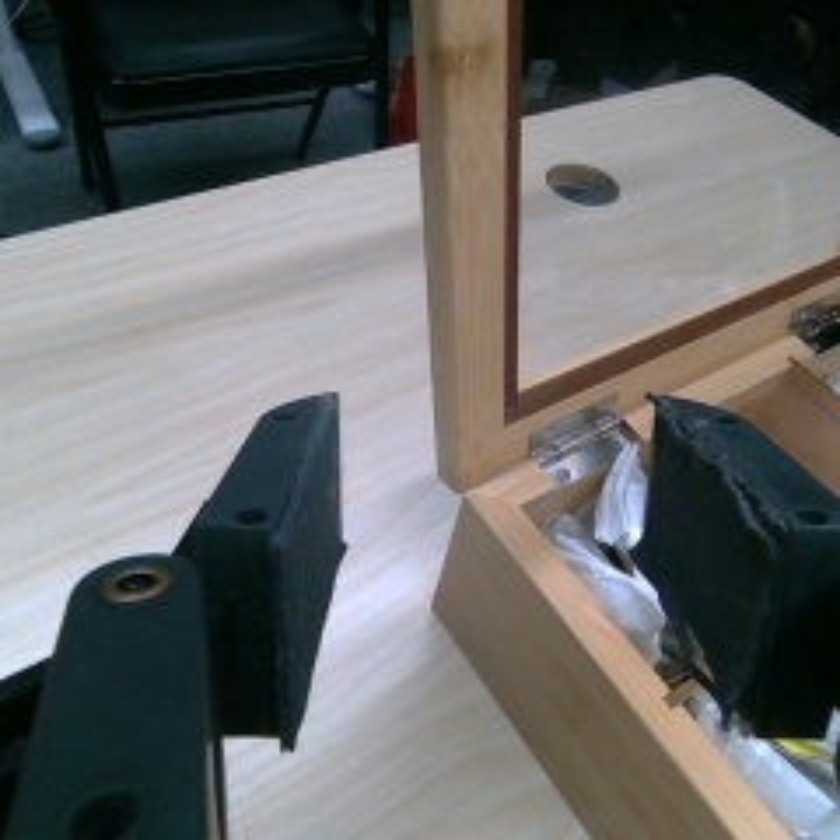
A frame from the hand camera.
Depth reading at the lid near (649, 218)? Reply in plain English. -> The estimated depth of the lid near (649, 218) from the camera is 236mm.
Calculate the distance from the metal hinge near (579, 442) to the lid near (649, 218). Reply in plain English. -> The segment joining the metal hinge near (579, 442) and the lid near (649, 218) has a length of 74mm.
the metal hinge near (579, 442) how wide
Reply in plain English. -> The metal hinge near (579, 442) is approximately 19mm in width.
